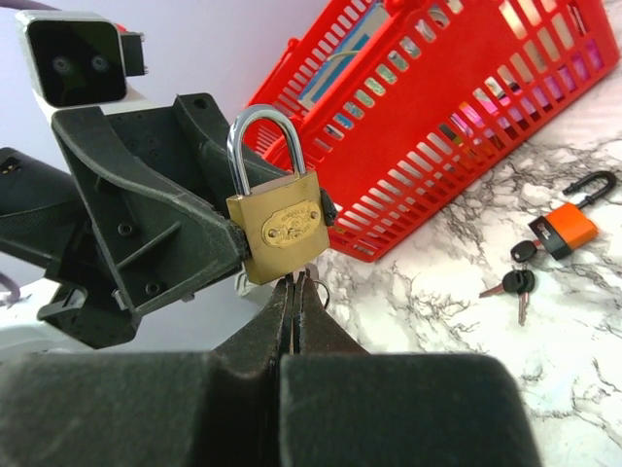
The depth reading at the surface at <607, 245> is 32.8 centimetres.
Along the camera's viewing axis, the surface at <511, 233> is 41.1 centimetres out.
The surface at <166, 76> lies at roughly 62.8 centimetres from the camera.
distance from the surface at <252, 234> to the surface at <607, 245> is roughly 34.3 centimetres
